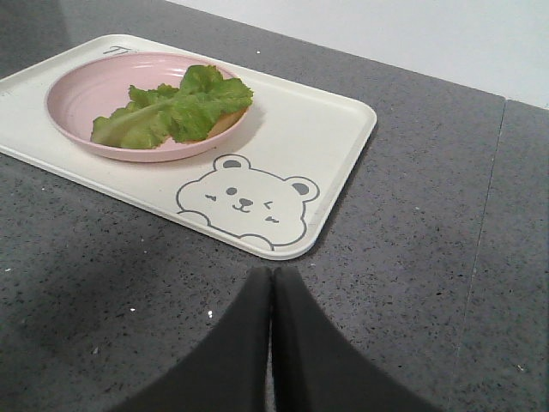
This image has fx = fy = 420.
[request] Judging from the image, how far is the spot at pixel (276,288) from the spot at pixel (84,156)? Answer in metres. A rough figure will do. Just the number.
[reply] 0.34
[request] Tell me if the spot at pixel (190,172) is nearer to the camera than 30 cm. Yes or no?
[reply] no
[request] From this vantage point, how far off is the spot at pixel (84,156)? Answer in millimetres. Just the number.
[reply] 390
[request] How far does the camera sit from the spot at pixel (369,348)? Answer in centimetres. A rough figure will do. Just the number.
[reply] 28
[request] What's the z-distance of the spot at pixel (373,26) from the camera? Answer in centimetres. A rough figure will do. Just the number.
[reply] 62
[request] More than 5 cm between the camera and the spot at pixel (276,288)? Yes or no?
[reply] yes
